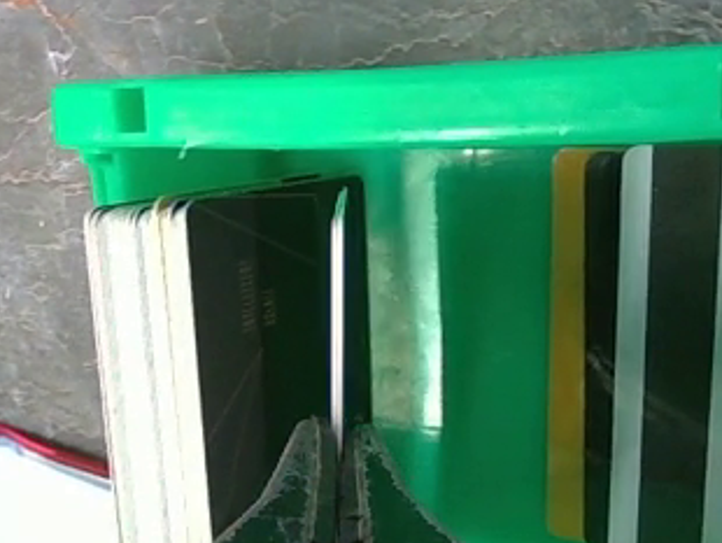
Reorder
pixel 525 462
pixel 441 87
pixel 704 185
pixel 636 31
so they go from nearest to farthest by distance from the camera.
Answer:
pixel 441 87
pixel 704 185
pixel 636 31
pixel 525 462

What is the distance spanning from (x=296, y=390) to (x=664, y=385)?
73mm

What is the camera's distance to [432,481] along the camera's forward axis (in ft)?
0.71

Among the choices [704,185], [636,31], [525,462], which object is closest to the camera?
[704,185]

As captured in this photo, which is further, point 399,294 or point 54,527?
point 54,527

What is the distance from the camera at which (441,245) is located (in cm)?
20.5

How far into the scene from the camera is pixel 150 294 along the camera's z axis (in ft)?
0.54

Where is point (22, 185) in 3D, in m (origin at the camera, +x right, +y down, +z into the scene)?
(-0.100, -0.025, 0.269)

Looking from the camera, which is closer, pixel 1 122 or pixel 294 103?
pixel 294 103

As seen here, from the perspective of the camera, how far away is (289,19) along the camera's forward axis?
8.51 inches

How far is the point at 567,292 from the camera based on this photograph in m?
0.19

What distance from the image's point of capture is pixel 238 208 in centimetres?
17.1

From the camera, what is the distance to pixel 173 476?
0.564ft

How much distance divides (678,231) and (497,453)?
70 millimetres

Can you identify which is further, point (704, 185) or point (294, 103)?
point (704, 185)

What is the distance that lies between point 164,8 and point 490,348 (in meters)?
0.12

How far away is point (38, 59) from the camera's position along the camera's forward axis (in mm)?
256

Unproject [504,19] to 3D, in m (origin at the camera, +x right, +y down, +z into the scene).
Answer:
(0.029, -0.052, 0.192)

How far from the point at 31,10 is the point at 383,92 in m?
0.16

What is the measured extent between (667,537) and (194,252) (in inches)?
4.24

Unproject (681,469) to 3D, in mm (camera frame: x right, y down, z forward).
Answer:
(62, 38, 174)

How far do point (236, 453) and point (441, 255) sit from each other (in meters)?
0.07

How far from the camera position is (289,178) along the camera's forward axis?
0.19 meters
